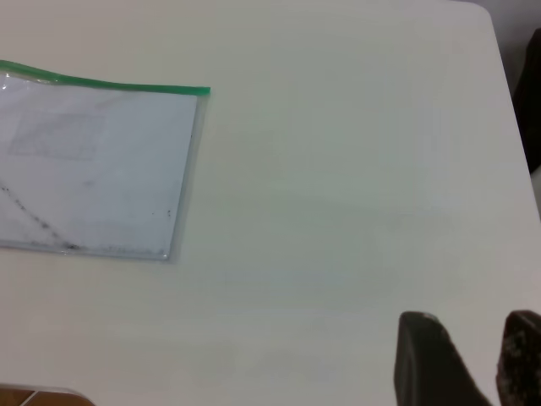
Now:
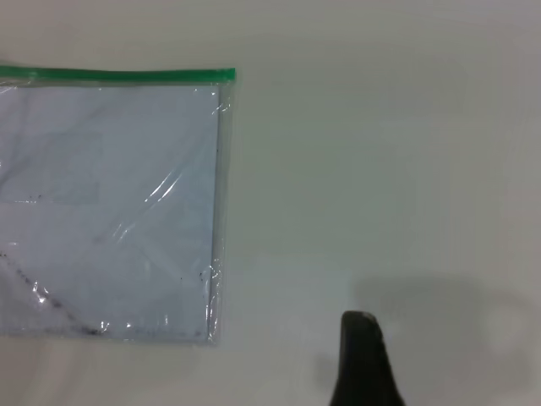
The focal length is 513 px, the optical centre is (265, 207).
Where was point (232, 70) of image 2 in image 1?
[208, 88]
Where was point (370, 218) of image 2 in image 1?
[302, 184]
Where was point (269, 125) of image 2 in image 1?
[231, 122]
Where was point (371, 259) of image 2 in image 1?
[301, 209]
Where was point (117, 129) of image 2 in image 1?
[116, 115]
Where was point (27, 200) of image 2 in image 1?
[35, 154]
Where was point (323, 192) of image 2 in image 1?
[268, 165]
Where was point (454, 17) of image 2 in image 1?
[362, 74]
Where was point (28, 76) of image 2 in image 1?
[53, 78]
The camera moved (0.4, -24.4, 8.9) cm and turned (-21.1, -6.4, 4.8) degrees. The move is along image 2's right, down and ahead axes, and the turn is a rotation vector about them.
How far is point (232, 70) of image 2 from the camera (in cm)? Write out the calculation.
Match in image 1: (208, 88)
Lens distortion: small
Without the rotation = (208, 88) rotated by (21.1, 6.4, -4.8) degrees = (241, -135)
Disparity in y = -135 - 70 = -205 px
Pixels from centre = -135 - 207 = -342 px
Depth = (focal length * move down - pixels from centre * move ahead) / disparity = (513 * (-24.4) - (-342) * 8.9) / (-205) = (-12517.2 - (-3043.8)) / (-205) = -9473.4 / (-205) = 46.2 cm
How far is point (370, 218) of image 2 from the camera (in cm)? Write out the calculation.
Match in image 1: (302, 184)
Lens distortion: small
Without the rotation = (302, 184) rotated by (21.1, 6.4, -4.8) degrees = (356, -26)
Disparity in y = -26 - 218 = -244 px
Pixels from centre = -26 - 207 = -233 px
Depth = (focal length * move down - pixels from centre * move ahead) / disparity = (513 * (-24.4) - (-233) * 8.9) / (-244) = (-12517.2 - (-2073.7)) / (-244) = -10443.5 / (-244) = 42.8 cm
